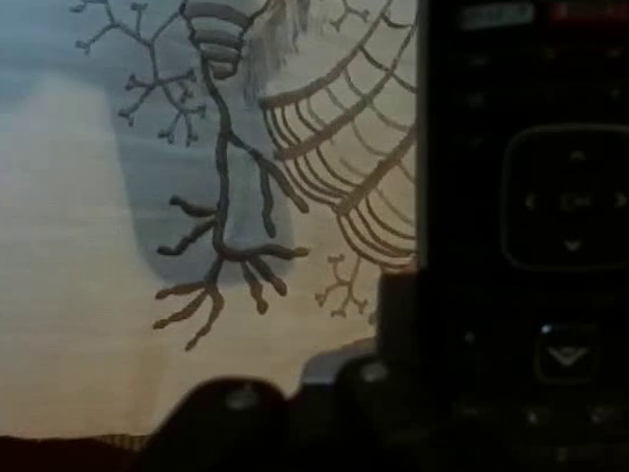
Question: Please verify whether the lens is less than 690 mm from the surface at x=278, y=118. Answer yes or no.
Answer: Yes.

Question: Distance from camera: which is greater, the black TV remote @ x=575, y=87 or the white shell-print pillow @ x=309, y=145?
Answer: The white shell-print pillow.

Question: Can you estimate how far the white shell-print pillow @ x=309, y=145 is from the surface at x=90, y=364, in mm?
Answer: Approx. 121 mm.

